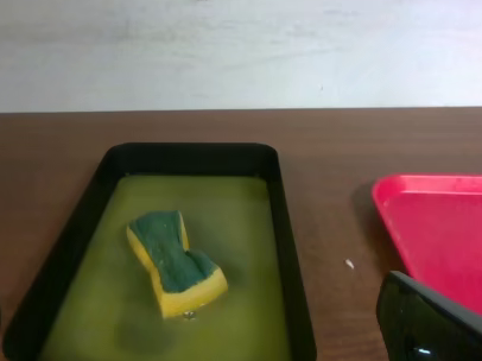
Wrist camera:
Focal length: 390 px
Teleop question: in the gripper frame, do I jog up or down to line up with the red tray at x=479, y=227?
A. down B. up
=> A
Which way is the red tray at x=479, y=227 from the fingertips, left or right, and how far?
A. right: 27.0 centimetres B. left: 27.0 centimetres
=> A
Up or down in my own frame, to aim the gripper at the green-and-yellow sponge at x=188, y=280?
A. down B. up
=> A
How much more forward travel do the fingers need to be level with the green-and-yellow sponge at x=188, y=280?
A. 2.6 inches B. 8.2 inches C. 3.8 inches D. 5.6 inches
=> D
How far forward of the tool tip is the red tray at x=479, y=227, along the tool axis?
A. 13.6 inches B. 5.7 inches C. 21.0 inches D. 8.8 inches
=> D
